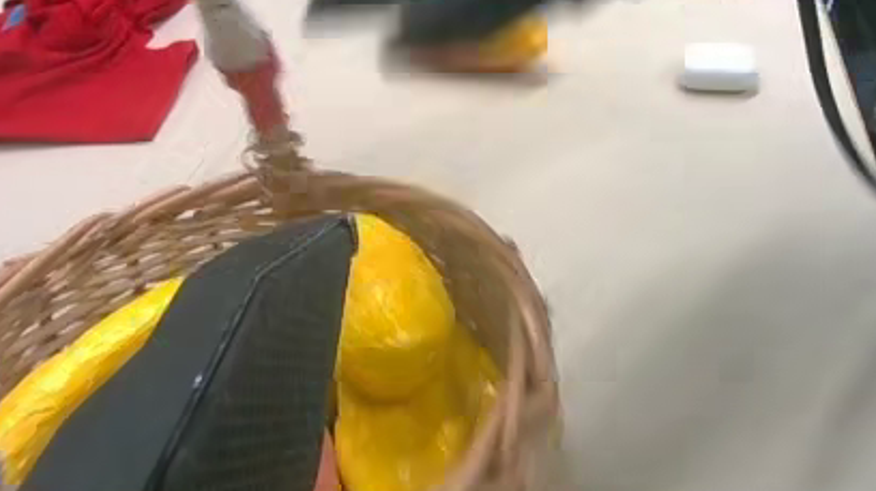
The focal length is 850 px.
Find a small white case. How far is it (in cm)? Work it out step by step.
Pixel: (722, 63)
Opposite edges: (683, 69), (756, 69)
Size in pixels = 756 - 683 = 73 px
True size ~ 5.0 cm
Depth = focal length * true size / size in pixels = 850 * 5.0 / 73 = 58.2 cm
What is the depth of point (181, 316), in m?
0.072
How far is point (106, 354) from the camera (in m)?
0.272
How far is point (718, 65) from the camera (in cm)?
59.5
